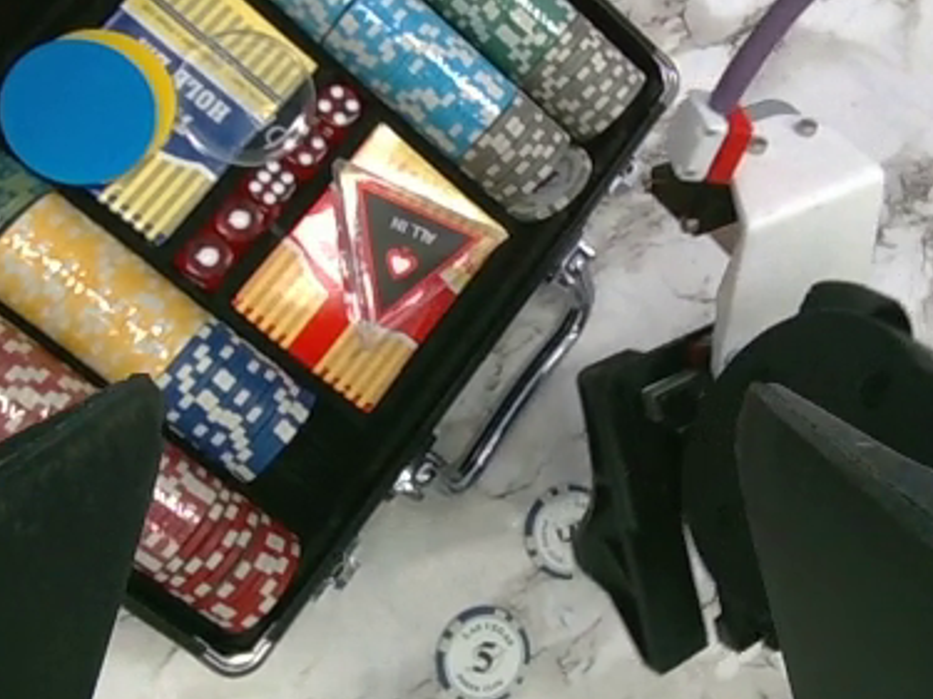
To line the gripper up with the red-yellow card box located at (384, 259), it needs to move 3.3 centimetres left.
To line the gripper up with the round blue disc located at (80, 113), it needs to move 13.2 centimetres left.
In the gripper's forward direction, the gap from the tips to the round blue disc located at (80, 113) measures 17.5 centimetres.
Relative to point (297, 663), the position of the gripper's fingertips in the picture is higher.
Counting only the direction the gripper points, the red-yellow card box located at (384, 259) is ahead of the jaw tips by 15.9 centimetres.
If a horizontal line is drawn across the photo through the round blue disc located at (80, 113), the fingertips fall below it.
